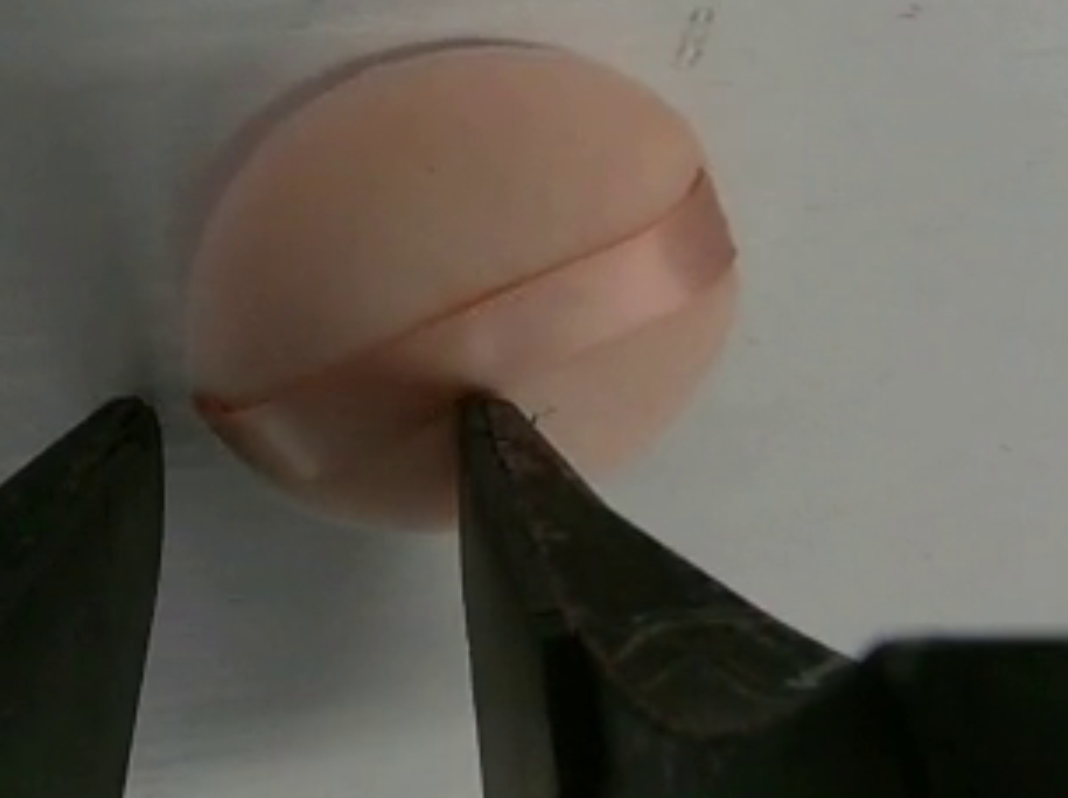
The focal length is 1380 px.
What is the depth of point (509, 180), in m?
0.14
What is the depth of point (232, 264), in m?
0.14
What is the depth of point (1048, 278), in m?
0.17
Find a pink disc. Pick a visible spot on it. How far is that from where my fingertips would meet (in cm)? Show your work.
Where the fingertips would meet: at (306, 427), depth ≈ 14.9 cm
Pink disc: at (470, 222), depth ≈ 13.6 cm
Forward = object depth - fingertip depth = 13.6 - 14.9 = -1.3 cm
Right of the fingertips ≈ 1.7 cm
Down from the fingertips ≈ -2.2 cm
Total distance = √(forward² + right² + down²) = √((-1.3)² + 1.7² + (-2.2)²) = 3.1 cm
